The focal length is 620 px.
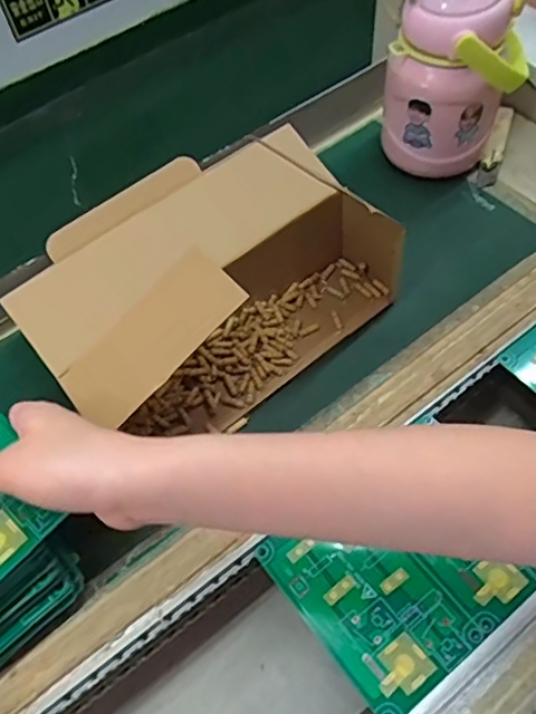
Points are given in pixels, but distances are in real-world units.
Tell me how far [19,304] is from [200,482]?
0.20m

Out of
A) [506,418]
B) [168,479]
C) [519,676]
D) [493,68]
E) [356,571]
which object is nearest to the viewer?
[168,479]

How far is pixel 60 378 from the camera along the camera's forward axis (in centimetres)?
41.0

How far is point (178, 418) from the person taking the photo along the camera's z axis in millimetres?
468

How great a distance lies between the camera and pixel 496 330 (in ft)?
1.60

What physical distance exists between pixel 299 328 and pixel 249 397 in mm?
73

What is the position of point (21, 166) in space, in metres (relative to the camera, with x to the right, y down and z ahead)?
(-0.698, -0.539, 1.773)

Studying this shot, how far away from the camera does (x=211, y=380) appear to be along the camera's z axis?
48.1cm

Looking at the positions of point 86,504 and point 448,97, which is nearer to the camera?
point 86,504

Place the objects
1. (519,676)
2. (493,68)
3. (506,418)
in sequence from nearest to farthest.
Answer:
1. (519,676)
2. (493,68)
3. (506,418)

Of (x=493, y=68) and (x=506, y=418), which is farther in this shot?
(x=506, y=418)

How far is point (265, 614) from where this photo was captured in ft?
1.62

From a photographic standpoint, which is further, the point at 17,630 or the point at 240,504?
the point at 17,630

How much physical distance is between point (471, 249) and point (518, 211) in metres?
0.07

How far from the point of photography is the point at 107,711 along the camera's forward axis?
476 millimetres

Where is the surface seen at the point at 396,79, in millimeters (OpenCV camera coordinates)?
(110, -236, 532)

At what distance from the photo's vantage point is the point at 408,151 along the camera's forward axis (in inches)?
22.28

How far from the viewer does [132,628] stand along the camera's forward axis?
40.6 cm

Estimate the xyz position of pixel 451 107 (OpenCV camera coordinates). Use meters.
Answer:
(0.151, -0.205, 0.513)

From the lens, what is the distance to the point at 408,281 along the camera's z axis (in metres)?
0.52

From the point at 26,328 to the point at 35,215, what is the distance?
1.62m

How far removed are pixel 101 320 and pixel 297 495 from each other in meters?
0.19

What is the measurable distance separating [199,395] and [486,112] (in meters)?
0.34
